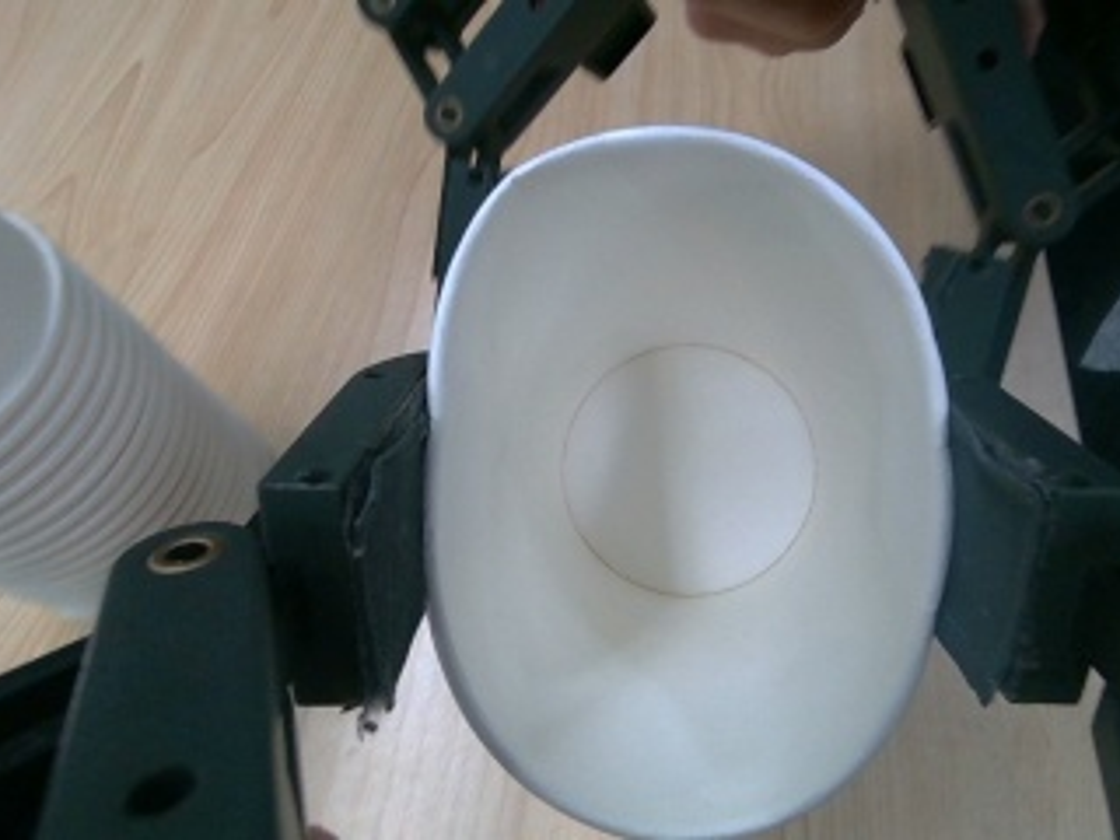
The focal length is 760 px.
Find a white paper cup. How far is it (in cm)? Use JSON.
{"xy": [691, 470], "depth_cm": 11.9}
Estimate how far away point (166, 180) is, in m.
0.31
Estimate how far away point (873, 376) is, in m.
0.10
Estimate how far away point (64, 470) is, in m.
0.16
